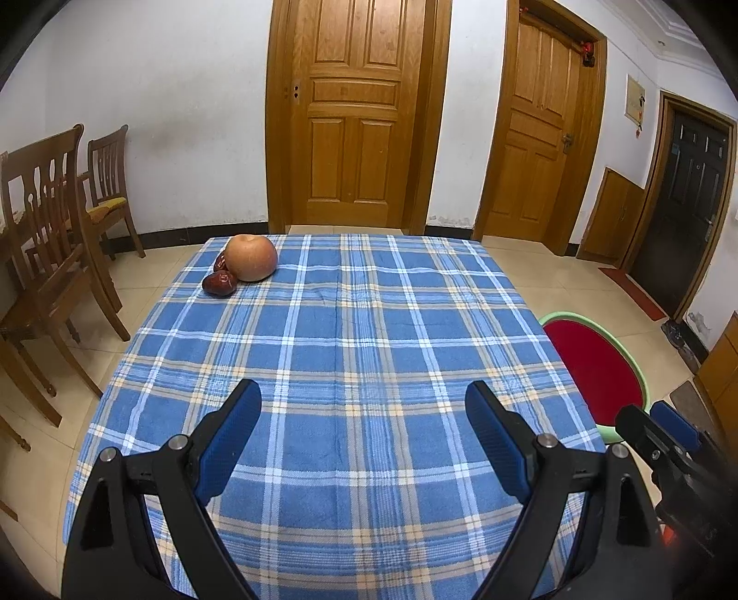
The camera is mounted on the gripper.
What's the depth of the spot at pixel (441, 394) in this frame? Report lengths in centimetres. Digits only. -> 25.7
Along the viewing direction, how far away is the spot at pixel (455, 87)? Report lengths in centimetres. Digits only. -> 118.1
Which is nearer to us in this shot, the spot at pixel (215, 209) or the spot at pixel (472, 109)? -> spot at pixel (472, 109)
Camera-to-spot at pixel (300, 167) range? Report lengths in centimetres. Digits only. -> 163.7
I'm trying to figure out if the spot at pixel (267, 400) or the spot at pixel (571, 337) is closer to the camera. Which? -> spot at pixel (267, 400)
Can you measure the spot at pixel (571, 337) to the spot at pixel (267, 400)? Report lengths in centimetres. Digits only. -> 48.8
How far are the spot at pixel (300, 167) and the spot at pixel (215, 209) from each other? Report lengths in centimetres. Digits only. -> 60.4
